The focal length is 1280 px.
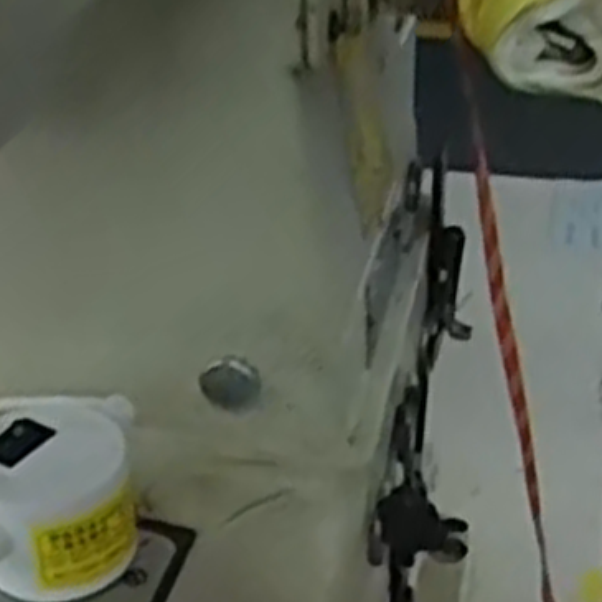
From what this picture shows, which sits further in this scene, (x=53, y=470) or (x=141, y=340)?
(x=141, y=340)

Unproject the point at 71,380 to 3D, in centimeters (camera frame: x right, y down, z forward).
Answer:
(-5.9, 2.1, 33.2)

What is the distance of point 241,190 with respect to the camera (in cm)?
29.7

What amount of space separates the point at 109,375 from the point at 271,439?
0.044 m

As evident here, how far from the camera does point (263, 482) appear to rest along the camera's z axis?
327 millimetres

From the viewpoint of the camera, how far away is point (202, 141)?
294 mm

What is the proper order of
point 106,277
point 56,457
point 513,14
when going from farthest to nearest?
point 106,277 → point 56,457 → point 513,14

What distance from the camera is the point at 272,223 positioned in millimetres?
297

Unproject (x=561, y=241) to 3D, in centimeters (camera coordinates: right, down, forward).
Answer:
(14.6, -3.3, 71.1)

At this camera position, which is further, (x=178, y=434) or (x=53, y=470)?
(x=178, y=434)

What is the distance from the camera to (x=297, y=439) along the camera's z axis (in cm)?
32.7

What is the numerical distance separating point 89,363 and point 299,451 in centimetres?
5.8

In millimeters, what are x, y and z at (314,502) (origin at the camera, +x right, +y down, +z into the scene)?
(3, 52, 330)

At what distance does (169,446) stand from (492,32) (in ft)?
0.440

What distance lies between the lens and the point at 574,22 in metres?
0.259

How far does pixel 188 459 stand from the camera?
0.328 metres

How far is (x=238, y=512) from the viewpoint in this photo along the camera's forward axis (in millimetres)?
323

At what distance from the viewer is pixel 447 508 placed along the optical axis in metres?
0.540

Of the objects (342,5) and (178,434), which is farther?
(178,434)

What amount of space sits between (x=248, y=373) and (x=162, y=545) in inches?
1.85

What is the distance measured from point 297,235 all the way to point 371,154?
0.064 meters

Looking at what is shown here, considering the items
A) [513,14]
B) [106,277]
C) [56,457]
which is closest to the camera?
[513,14]

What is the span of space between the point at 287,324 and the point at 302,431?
0.115 feet
